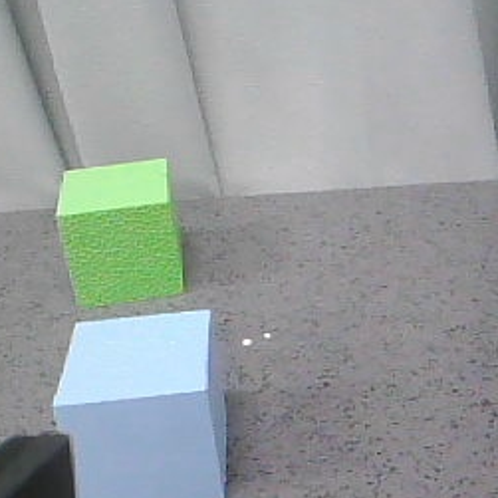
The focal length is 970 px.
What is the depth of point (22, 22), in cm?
63.2
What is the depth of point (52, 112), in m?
0.662
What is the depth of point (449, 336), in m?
0.511
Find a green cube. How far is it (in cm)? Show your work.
Position in the image: (120, 225)
Endpoints: (109, 166), (129, 300)
Span in pixels = √((129 - 109)² + (300 - 166)²) = 135 px
Actual span ≈ 7.9 cm
Distance = focal length × actual span / span in pixels = 970 × 7.9 / 135 = 56.8 cm
